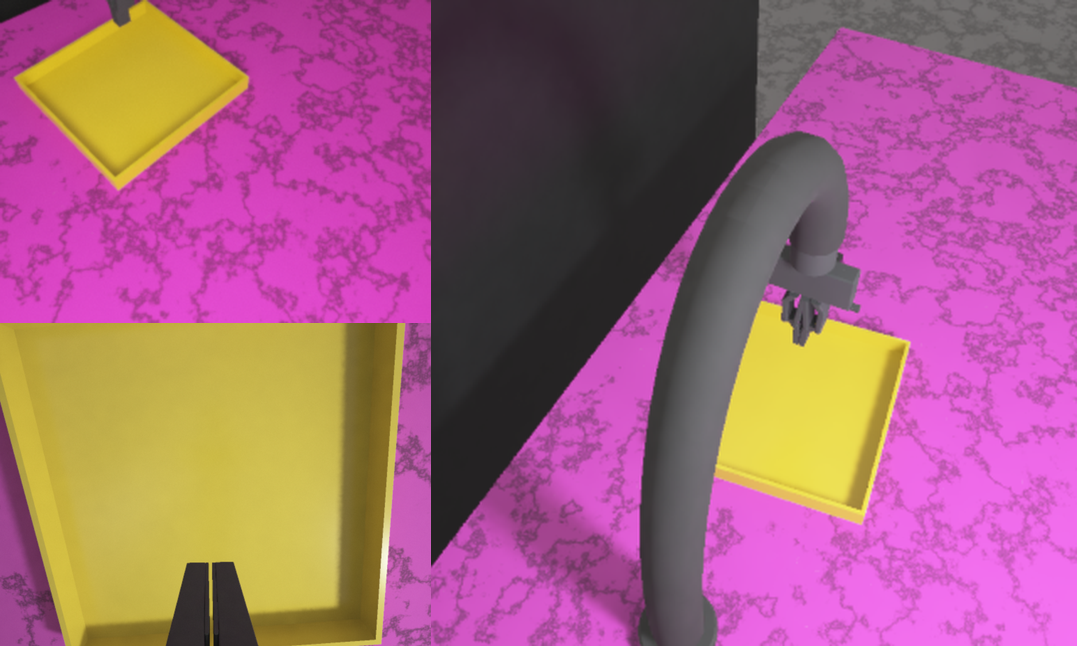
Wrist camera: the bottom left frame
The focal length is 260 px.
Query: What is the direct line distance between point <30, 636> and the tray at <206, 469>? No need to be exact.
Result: ~24 centimeters
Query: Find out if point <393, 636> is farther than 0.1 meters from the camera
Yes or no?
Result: Yes
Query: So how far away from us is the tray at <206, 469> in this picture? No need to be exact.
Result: ~22 centimeters
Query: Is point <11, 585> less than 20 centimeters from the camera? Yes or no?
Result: No
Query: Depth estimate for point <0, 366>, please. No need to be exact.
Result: ~18 centimeters
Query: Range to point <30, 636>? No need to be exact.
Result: ~26 centimeters
